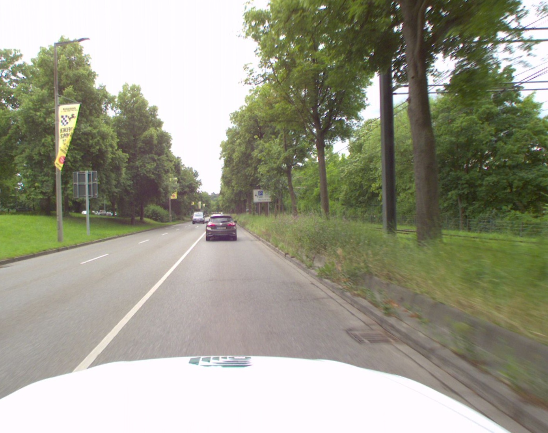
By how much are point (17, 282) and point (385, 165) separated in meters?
11.9

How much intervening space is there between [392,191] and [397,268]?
851cm

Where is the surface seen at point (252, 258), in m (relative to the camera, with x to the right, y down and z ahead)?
(-0.79, 1.36, 12.70)

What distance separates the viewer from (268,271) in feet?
33.2

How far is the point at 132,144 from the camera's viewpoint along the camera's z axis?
140 feet

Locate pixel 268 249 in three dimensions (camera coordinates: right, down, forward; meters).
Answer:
(-0.35, 1.35, 16.12)

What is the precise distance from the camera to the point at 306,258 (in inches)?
449

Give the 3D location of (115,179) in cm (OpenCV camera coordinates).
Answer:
(-1757, -403, 3971)

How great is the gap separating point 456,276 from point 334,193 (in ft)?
222

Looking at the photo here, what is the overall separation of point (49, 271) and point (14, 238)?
10702 millimetres

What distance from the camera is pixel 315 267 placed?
9995 millimetres

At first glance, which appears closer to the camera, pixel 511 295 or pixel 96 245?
pixel 511 295

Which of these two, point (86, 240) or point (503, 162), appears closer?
point (86, 240)

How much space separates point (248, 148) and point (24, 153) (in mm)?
20412

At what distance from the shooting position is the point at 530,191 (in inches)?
1183

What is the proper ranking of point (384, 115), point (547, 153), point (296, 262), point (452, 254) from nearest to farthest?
point (452, 254) → point (296, 262) → point (384, 115) → point (547, 153)

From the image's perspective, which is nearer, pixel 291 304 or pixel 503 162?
pixel 291 304

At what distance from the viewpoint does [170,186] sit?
4785 cm

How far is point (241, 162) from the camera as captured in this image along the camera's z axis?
38068 millimetres

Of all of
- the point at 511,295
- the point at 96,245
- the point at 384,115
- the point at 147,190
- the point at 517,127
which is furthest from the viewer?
the point at 147,190

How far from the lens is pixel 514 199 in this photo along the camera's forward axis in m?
30.4

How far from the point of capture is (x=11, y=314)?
17.7ft

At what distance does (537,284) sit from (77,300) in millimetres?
6414
